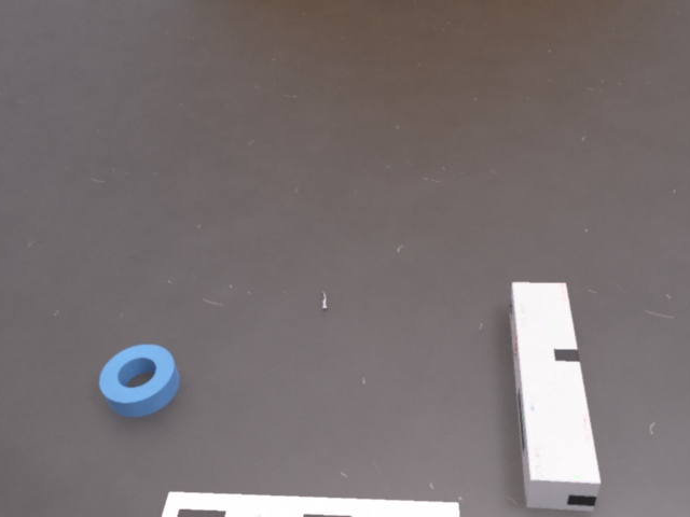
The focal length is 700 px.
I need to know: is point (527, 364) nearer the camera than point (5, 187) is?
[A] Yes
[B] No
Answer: [A] Yes
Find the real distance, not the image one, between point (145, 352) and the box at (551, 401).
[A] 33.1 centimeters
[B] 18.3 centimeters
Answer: [A] 33.1 centimeters
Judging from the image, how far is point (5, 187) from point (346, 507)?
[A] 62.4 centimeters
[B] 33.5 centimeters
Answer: [A] 62.4 centimeters
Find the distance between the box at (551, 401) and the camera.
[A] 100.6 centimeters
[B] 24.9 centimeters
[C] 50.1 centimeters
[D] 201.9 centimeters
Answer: [C] 50.1 centimeters
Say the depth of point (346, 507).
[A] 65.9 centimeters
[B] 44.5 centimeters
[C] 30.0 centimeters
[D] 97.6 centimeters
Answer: [B] 44.5 centimeters
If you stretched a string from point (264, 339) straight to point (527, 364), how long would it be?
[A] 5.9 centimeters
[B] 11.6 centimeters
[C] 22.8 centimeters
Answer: [C] 22.8 centimeters
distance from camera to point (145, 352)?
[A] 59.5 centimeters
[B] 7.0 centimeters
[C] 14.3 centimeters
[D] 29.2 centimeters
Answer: [A] 59.5 centimeters
